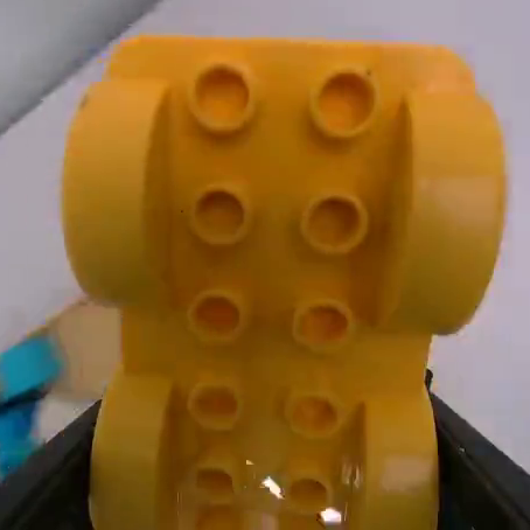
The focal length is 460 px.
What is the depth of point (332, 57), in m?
0.063
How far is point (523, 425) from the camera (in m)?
0.268
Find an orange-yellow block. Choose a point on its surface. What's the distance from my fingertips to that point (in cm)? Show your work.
Where the fingertips would meet: at (263, 419), depth ≈ 9.5 cm
Orange-yellow block: at (283, 206), depth ≈ 6.8 cm
Forward = object depth - fingertip depth = 6.8 - 9.5 = -2.7 cm
Right of the fingertips ≈ 0.3 cm
Down from the fingertips ≈ -4.2 cm
Straight-line distance = √(forward² + right² + down²) = √((-2.7)² + 0.3² + (-4.2)²) = 5.0 cm
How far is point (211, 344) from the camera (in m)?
0.075
